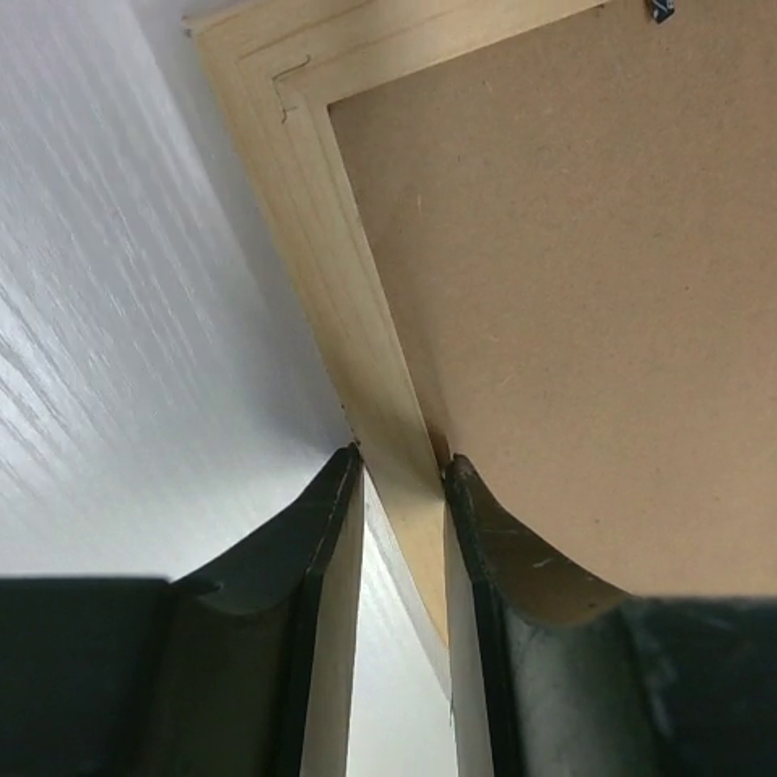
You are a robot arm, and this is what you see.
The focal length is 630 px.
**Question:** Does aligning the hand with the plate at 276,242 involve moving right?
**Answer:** I can't spot any plate.

**Question:** How far to the left or right of where the gripper is pointing is the backing board at 648,275?
**Answer:** 0.055 m to the right or so.

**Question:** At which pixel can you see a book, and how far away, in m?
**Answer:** I can't find the book in this picture.

